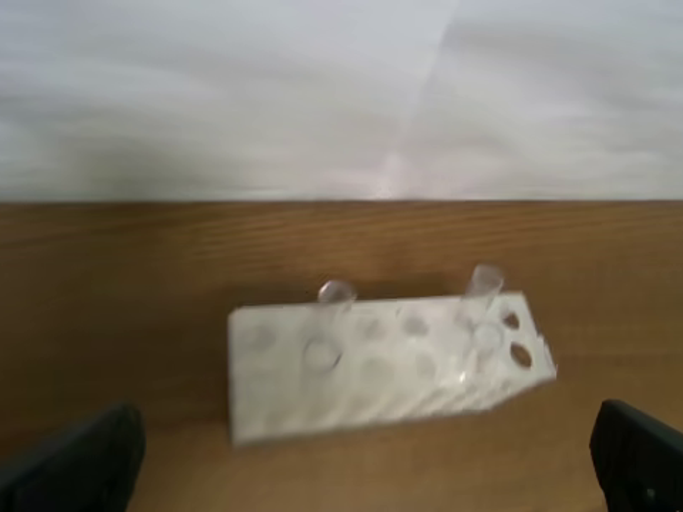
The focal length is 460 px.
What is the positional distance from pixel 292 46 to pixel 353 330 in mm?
173

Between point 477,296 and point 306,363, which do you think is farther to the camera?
point 477,296

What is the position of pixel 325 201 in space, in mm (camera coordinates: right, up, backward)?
(-14, 48, -409)

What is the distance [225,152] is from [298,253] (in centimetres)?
9.5

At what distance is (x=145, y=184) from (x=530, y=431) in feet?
1.13

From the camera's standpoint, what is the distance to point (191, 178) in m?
0.36

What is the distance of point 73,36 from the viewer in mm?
254

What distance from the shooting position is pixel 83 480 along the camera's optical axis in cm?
8.2

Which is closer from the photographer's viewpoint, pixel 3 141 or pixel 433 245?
pixel 3 141

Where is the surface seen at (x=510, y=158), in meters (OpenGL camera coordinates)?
(0.147, 0.085, -0.395)

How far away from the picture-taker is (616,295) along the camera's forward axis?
1.362 ft

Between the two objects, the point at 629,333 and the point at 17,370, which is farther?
the point at 629,333

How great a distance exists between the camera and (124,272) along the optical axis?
1.123ft

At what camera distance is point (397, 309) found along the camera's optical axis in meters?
0.27

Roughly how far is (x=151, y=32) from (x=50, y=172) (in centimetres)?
14.5

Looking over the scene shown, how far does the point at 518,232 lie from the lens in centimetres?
43.3

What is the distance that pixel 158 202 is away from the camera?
378 millimetres

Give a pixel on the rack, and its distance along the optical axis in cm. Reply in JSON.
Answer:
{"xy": [374, 373], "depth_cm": 25.0}
